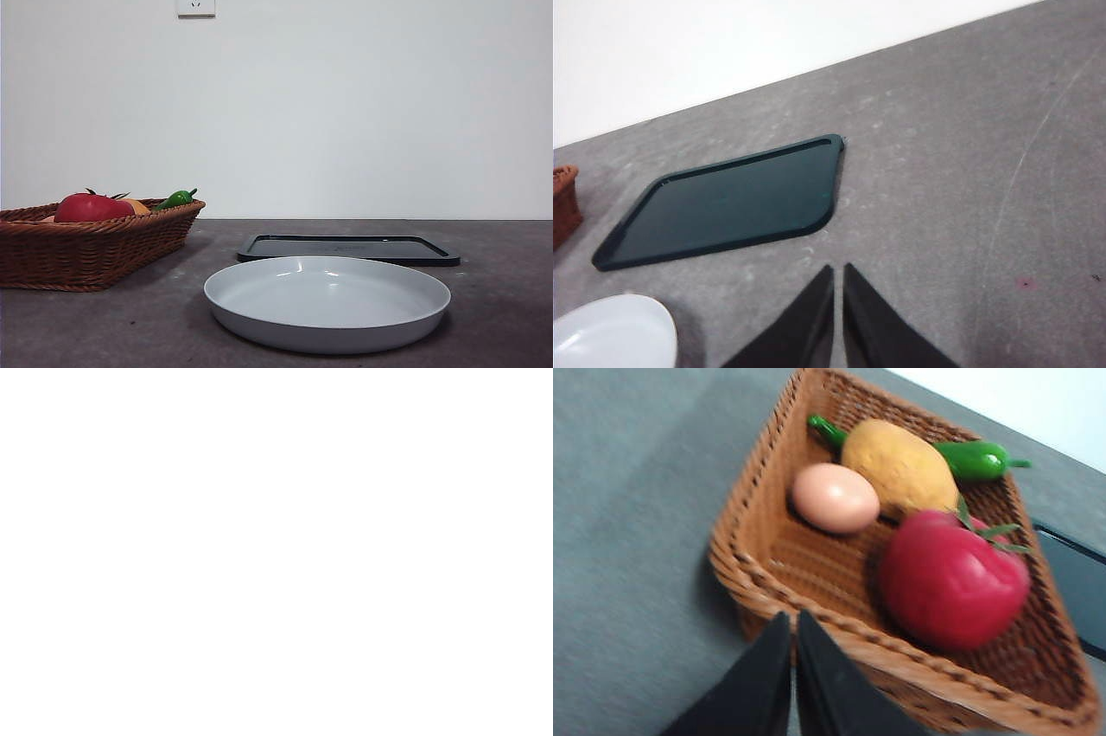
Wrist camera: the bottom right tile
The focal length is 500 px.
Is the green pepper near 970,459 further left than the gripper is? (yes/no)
no
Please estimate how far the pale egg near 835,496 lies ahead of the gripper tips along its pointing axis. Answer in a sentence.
Measured along the approach axis, the fingertips are short of the pale egg near 835,496 by 18.7 cm.
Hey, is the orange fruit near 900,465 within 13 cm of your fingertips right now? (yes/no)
no
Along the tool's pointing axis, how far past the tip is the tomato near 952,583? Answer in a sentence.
The approach depth from the fingertips to the tomato near 952,583 is about 11.2 cm.
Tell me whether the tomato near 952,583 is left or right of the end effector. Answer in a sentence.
Compared with the jaws, the tomato near 952,583 is off to the right.
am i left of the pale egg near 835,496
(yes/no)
yes
